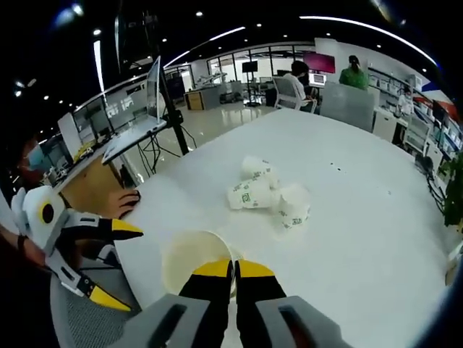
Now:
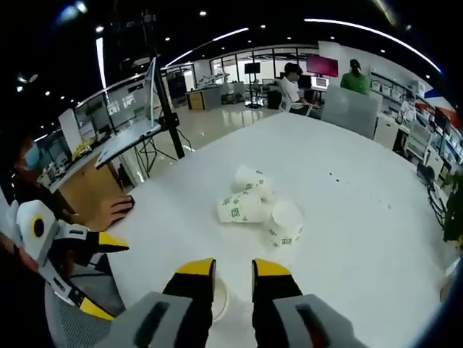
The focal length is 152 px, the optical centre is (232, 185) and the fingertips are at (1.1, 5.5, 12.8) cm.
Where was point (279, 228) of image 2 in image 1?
[290, 208]
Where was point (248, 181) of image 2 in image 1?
[255, 170]
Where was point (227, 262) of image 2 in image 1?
[240, 245]
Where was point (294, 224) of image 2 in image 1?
[304, 204]
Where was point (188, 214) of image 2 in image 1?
[198, 203]
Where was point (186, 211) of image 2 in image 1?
[196, 200]
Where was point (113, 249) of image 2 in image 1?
[127, 235]
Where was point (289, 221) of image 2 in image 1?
[299, 201]
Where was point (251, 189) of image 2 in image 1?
[259, 177]
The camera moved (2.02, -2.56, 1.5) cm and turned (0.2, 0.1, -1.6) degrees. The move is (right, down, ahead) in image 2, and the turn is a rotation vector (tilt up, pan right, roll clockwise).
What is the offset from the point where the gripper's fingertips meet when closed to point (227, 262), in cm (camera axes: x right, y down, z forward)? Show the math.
In image 1: (240, 245)
Lens distortion: too large to triangulate
Depth by eye ≈ 25.0 cm
Right of the camera ≈ -0.9 cm
Down from the camera ≈ 13.7 cm
From the fingertips = (right, down, depth) − fingertips = (-0.9, 13.7, 25.0) − (1.1, 5.5, 12.8) = (-2.0, 8.2, 12.2) cm
Is that point where the fingertips would close? no
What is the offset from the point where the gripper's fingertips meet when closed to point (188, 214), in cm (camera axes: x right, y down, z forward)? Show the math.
In image 1: (198, 203)
Lens distortion: too large to triangulate
Depth by eye ≈ 34.7 cm
Right of the camera ≈ -10.5 cm
Down from the camera ≈ 6.7 cm
From the fingertips = (right, down, depth) − fingertips = (-10.5, 6.7, 34.7) − (1.1, 5.5, 12.8) = (-11.6, 1.2, 21.9) cm
Is that point where the fingertips would close? no
